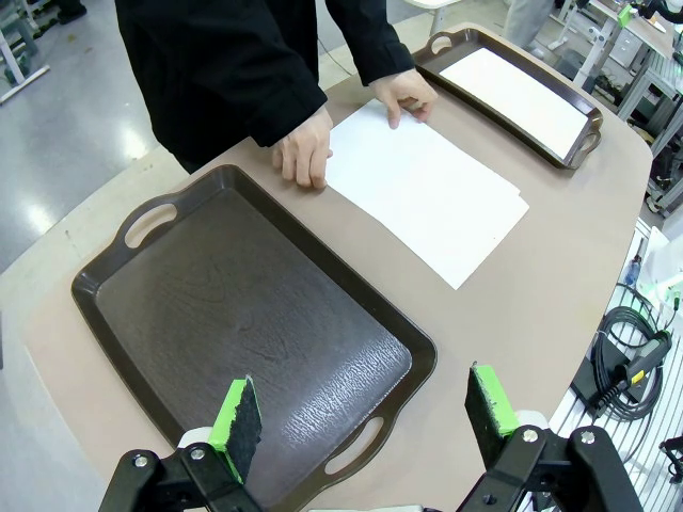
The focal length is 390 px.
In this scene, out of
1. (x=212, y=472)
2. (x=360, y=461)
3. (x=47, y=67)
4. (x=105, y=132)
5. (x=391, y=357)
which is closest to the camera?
(x=212, y=472)

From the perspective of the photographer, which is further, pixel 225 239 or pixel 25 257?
pixel 25 257

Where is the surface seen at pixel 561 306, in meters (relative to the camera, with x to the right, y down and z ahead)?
(0.318, 0.065, 0.488)

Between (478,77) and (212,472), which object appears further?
(478,77)

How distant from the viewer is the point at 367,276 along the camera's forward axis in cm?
48.7

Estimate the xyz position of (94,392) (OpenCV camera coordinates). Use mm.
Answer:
(-300, 160, 387)

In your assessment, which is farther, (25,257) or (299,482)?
(25,257)

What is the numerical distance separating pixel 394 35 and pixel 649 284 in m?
0.760

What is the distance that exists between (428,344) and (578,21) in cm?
386.0

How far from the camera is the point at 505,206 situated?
22.00 inches

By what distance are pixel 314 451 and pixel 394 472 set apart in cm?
9.2

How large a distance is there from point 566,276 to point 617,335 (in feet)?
0.937

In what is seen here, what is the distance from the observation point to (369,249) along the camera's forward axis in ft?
1.659

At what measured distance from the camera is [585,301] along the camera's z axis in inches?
19.49

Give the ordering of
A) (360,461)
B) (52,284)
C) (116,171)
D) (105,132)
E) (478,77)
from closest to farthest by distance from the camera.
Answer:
1. (360,461)
2. (478,77)
3. (52,284)
4. (116,171)
5. (105,132)

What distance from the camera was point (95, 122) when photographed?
1.791 meters

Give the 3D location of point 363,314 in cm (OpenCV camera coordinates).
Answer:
(2.8, 6.3, 45.7)

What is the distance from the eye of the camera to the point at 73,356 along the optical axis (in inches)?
15.83

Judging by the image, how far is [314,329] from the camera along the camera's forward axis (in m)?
0.445

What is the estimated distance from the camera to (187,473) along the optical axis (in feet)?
0.277

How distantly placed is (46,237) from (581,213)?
6.578ft

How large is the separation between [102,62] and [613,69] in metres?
4.041

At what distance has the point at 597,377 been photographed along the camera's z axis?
57.1 cm
